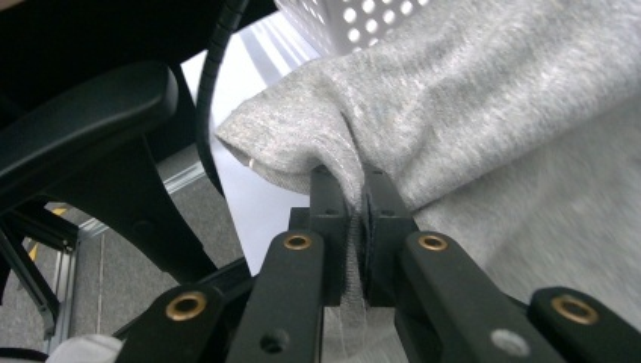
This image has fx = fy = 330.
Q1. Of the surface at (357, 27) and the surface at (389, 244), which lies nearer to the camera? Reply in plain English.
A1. Looking at the surface at (357, 27) and the surface at (389, 244), the camera sits closer to the surface at (389, 244).

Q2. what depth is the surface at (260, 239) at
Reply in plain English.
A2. The camera is separated from the surface at (260, 239) by 20.9 cm.

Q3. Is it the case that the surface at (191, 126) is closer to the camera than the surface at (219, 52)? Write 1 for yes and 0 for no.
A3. 0

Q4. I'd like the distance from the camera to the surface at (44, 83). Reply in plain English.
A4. In camera coordinates, the surface at (44, 83) has a depth of 94.4 cm.

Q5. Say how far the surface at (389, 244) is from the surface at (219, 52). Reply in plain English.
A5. Measured point to point, the surface at (389, 244) and the surface at (219, 52) are 22.8 cm apart.

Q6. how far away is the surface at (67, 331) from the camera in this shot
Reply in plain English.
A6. The surface at (67, 331) is at a depth of 107.0 cm.

